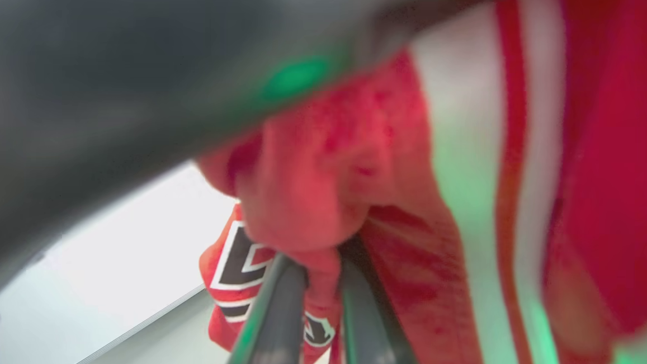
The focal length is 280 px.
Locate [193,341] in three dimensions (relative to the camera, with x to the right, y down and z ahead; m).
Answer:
(-0.291, 0.358, 0.592)

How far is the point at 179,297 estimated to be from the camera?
1.960 feet

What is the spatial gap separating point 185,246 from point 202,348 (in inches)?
9.12

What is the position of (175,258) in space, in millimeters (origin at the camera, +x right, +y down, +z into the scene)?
(-309, 160, 557)

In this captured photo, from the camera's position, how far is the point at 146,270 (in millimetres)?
519

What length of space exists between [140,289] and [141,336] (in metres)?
0.175

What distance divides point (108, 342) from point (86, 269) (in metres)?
0.184

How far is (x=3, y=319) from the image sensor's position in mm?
451

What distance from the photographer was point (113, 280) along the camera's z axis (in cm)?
47.9

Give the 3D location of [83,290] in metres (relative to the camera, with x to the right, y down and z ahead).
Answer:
(-0.421, 0.191, 0.450)

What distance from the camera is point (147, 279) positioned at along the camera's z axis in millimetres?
526

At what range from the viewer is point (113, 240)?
1.501ft

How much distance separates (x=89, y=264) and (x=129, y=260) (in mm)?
62

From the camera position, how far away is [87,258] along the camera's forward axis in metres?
0.439

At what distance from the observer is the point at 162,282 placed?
0.553 m

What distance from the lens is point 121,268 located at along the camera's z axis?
0.483 metres
